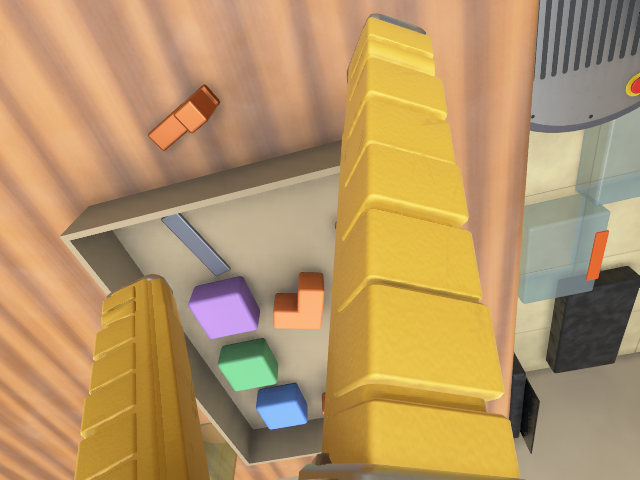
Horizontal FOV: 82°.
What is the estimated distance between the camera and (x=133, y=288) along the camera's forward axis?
13.6cm

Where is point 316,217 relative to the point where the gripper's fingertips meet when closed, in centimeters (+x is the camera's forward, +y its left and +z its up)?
(18.0, 0.1, 2.3)

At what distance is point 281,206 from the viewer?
0.314 meters

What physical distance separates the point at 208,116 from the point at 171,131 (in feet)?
0.179

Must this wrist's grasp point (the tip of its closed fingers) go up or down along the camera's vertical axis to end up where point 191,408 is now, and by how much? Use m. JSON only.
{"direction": "down", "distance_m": 0.042}

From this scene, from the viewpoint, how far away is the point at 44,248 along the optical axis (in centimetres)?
33.1

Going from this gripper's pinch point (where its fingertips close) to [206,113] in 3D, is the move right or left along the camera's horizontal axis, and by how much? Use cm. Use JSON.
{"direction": "left", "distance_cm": 6.8}

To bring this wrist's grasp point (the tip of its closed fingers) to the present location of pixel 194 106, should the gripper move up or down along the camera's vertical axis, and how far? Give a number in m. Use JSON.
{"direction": "up", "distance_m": 0.084}

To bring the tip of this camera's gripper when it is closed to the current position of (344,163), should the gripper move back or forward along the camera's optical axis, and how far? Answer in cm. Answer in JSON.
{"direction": "back", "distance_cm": 6.2}

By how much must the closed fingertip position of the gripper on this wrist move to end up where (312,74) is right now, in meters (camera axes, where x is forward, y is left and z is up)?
(0.113, 0.003, 0.118)

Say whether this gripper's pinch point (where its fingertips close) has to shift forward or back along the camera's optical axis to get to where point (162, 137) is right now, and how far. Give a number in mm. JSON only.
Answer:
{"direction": "forward", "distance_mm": 130}

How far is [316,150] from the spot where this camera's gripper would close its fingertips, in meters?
0.153

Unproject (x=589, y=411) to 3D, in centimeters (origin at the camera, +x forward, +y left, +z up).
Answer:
(156.7, -114.3, -72.8)

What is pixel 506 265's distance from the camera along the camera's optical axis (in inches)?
14.15

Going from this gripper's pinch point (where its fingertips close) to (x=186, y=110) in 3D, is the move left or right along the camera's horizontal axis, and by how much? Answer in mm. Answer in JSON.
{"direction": "left", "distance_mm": 79}

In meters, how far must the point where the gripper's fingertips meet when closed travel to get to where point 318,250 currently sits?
0.201

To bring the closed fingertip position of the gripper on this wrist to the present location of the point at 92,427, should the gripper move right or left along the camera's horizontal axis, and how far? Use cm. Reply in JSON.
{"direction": "left", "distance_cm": 5.4}

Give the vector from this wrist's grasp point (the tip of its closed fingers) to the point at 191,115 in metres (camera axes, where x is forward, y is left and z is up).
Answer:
(0.085, 0.076, 0.080)

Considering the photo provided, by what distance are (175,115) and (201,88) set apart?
40 millimetres
